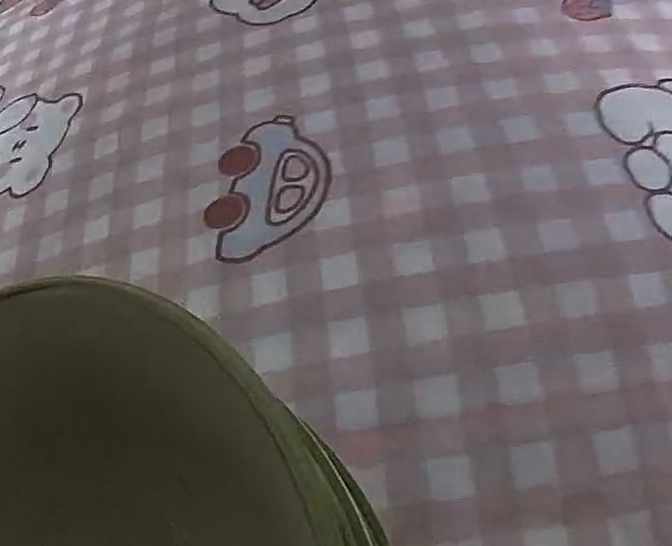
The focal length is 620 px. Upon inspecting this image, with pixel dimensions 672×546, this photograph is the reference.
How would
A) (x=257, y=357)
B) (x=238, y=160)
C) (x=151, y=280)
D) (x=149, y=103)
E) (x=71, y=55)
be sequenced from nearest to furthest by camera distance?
(x=257, y=357) < (x=151, y=280) < (x=238, y=160) < (x=149, y=103) < (x=71, y=55)

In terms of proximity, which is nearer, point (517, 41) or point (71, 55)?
point (517, 41)

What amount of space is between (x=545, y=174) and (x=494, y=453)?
0.100 m

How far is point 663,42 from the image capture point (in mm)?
233

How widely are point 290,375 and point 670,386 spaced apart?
0.116 metres

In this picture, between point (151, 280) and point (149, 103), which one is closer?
point (151, 280)

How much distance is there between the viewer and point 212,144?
0.249 m

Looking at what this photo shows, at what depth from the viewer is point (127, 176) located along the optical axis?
0.253 metres

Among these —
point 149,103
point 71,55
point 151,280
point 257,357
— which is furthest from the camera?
point 71,55

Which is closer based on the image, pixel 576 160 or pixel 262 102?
pixel 576 160

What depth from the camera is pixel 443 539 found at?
0.154 meters

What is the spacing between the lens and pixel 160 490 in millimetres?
101

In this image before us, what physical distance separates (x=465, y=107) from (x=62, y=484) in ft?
0.628

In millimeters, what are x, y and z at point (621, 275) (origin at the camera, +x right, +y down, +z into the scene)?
(90, -3, 182)

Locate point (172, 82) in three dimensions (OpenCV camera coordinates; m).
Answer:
(-0.075, -0.094, 0.280)

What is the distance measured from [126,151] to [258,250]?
0.093 meters

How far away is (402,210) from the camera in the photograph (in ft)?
0.692

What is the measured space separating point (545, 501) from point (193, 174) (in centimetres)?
17.7

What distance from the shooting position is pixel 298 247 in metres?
0.212

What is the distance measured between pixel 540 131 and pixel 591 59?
0.052 meters

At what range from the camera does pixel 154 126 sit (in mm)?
265

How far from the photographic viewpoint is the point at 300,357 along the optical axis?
0.626 feet

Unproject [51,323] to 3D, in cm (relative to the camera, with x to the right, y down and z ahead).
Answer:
(-4.9, 0.7, 9.9)
